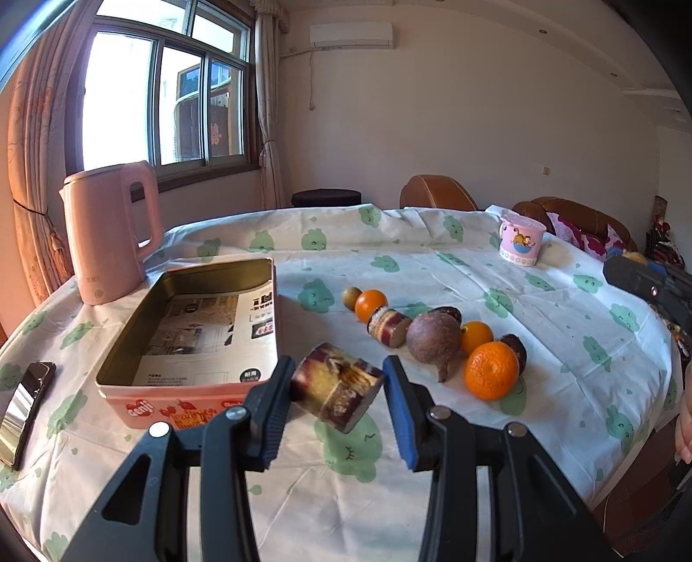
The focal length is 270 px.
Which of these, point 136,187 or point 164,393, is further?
point 136,187

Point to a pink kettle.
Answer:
(108,234)

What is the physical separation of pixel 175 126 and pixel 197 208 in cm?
59.7

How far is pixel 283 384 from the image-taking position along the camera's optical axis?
0.097 meters

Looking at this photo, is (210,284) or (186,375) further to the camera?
(210,284)

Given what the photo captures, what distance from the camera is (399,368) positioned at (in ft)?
0.341

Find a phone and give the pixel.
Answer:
[26,407]

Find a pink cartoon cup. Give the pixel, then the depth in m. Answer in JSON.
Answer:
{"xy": [521, 240], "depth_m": 0.408}

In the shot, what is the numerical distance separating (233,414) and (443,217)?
1.775 feet

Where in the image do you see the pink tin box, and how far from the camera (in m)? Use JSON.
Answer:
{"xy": [173, 409], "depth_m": 0.140}

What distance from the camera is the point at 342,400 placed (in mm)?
94

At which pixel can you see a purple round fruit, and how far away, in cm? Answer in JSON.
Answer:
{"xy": [434, 340], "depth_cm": 19.8}

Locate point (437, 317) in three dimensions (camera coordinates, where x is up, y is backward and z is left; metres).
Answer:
(-0.018, -0.208, -0.082)

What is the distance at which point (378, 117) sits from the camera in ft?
6.757

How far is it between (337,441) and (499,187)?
9.339 ft

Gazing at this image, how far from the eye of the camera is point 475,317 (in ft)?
0.919

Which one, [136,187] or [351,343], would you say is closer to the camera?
[351,343]

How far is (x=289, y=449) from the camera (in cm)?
15.1

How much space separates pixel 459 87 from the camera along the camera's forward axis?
1.738 metres

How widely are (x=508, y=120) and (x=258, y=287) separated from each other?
2.884m

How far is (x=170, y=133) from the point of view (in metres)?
1.156

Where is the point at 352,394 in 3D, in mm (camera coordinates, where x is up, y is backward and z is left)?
(-37, -95, -5)
